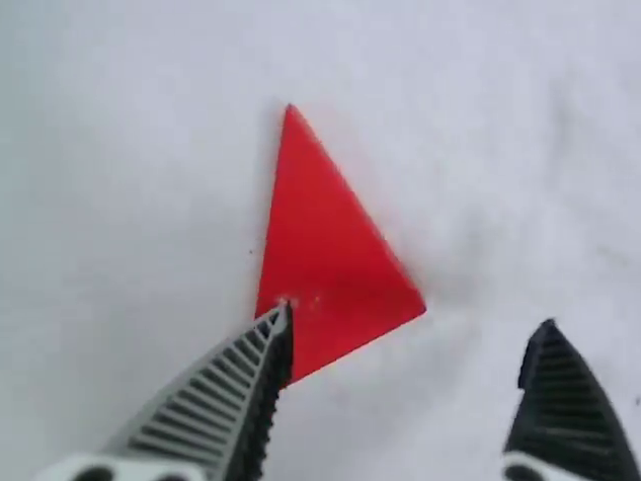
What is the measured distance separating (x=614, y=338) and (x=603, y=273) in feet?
0.082

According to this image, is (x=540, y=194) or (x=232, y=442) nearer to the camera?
(x=232, y=442)

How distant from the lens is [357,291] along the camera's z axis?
0.139m

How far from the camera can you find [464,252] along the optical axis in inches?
5.56

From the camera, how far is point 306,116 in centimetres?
12.7

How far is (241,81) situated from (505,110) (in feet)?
0.238

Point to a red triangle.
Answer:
[326,259]

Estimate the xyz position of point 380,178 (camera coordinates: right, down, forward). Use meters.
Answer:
(0.017, -0.018, 0.133)

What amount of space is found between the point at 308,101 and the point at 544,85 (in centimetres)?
6.4

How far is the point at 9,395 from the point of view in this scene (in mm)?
165

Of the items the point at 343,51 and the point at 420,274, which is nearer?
the point at 343,51

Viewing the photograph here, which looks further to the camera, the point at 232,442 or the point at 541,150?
the point at 541,150

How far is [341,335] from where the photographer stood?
145 mm

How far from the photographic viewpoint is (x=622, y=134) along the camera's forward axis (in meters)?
0.128

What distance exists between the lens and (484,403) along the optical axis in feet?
0.530

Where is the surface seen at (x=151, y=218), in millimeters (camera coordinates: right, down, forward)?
(-51, -7, 139)

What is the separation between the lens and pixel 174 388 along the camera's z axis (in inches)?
3.60
